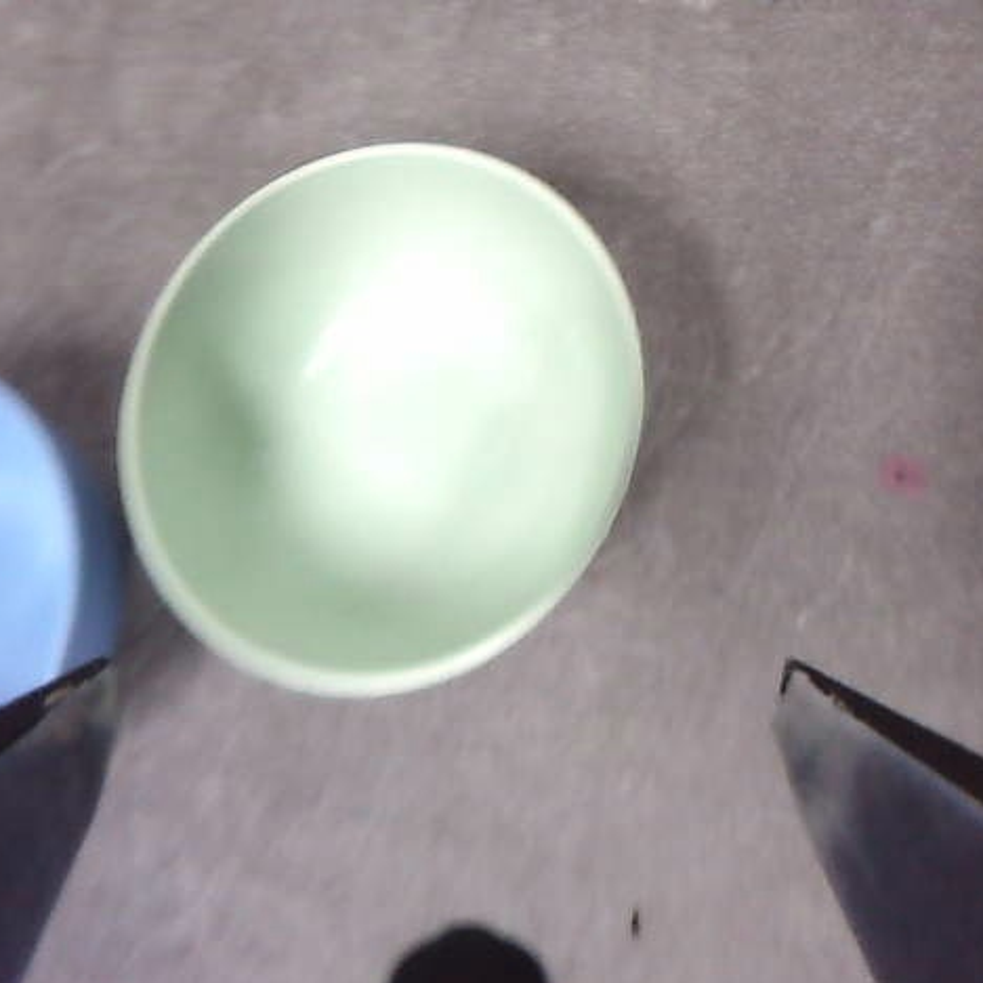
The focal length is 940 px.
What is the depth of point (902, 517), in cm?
24.7
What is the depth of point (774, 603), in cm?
25.2
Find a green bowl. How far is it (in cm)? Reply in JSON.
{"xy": [385, 408], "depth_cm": 29.0}
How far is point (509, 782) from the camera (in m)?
0.265
